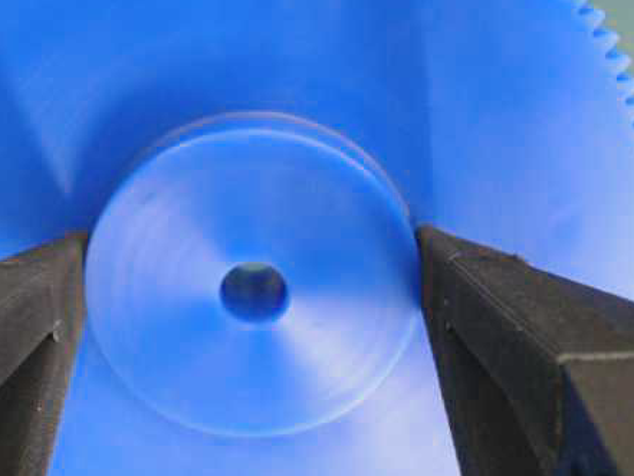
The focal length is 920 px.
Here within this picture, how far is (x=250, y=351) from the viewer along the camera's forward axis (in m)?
0.167

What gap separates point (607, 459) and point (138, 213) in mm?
94

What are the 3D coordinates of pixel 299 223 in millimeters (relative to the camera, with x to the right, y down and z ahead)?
(-3, -3, 160)

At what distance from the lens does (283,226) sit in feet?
0.526

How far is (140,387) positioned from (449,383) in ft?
0.192

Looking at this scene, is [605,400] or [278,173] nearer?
[605,400]

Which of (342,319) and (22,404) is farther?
(342,319)

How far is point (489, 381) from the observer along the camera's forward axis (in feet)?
0.451

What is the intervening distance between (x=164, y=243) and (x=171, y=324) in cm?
1.5

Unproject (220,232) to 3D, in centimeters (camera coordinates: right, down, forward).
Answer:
(-1.7, -0.1, 16.0)

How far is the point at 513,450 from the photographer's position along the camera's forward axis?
13.0cm

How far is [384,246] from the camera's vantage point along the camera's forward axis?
0.531ft

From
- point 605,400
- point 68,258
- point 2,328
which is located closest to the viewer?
point 605,400

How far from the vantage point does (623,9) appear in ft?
0.951

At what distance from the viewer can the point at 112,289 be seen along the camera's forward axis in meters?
0.161

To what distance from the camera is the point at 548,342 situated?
0.344ft

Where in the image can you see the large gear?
[266,58]
